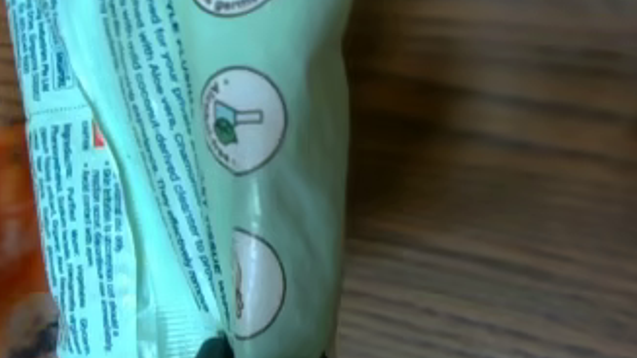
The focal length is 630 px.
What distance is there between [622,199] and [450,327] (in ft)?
0.165

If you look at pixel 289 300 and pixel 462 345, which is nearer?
pixel 289 300

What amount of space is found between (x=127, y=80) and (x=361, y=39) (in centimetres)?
7.4

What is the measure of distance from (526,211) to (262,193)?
0.296 ft

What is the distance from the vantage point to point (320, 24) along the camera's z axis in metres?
0.081

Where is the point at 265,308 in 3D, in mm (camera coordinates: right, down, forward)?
(-7, 16, 78)

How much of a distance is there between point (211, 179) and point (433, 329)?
99 mm

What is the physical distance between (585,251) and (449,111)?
1.72 inches

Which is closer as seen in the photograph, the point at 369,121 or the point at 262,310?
the point at 262,310

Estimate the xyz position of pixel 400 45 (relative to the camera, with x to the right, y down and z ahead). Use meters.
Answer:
(0.019, -0.032, 0.152)

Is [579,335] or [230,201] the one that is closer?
[230,201]

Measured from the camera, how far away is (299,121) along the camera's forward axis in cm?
8.1

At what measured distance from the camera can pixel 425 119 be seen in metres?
0.153

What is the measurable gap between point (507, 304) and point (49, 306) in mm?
128

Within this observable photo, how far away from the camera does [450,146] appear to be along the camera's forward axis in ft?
0.502

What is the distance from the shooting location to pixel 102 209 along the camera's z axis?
0.362 feet

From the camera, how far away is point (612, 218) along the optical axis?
145 mm

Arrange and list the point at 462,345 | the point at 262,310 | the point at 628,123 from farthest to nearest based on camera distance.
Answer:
the point at 462,345, the point at 628,123, the point at 262,310

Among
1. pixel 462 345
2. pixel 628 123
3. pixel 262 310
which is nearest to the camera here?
pixel 262 310

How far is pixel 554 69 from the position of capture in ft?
0.466

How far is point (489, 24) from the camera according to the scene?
0.145 m

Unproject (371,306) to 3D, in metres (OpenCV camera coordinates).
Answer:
(0.013, 0.033, 0.167)

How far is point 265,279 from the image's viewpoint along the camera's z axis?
7.9 cm
